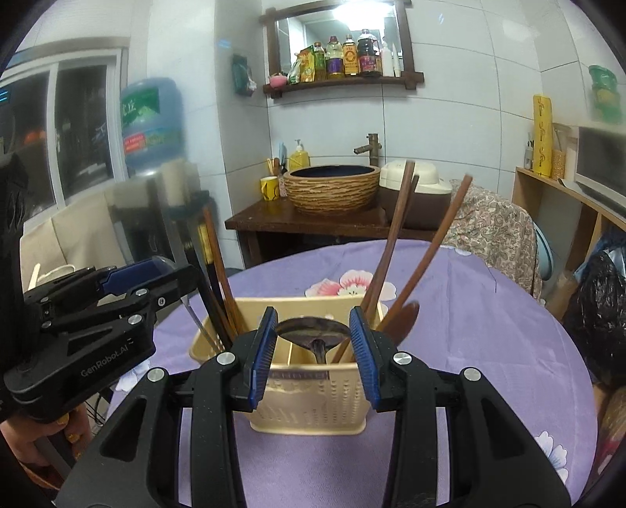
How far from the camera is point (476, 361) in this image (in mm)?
258

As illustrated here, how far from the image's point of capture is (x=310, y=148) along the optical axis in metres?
1.13

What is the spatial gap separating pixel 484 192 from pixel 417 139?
440 mm

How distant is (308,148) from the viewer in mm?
1136

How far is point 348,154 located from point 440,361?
40.35 inches

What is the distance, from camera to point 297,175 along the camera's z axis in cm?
99.5

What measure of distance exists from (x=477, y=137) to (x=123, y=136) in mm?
1555

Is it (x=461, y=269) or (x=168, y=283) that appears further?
(x=461, y=269)

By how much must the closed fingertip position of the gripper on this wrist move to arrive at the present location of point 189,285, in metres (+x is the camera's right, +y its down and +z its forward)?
(-0.081, -0.015, 0.010)

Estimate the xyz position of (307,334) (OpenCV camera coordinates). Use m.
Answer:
(-0.004, 0.045, 0.125)

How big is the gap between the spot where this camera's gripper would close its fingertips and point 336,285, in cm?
33.8

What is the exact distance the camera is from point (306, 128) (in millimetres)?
1091

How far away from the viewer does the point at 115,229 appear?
82.4 centimetres

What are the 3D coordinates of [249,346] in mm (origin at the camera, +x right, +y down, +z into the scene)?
(-26, 38, 89)

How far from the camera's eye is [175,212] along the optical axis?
77.9 cm

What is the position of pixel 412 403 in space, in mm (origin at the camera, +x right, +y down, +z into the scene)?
(28, 43, 54)

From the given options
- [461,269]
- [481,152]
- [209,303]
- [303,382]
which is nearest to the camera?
[303,382]

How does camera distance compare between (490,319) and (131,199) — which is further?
(131,199)

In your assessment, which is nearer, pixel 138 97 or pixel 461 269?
pixel 461 269

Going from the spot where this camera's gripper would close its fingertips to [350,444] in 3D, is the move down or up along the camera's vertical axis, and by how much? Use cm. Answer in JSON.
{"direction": "down", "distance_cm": 17.2}

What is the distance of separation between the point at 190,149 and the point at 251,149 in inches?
11.43

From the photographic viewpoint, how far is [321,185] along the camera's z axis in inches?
29.93

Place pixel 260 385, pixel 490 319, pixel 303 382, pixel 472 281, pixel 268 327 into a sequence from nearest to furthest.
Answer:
pixel 260 385, pixel 268 327, pixel 303 382, pixel 490 319, pixel 472 281

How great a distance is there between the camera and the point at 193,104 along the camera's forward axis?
77.3 cm

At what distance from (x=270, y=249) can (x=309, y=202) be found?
320 mm

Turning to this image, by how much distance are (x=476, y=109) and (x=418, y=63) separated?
33.8 cm

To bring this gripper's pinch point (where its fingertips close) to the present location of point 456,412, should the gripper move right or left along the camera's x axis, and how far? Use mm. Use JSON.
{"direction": "right", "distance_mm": 45}
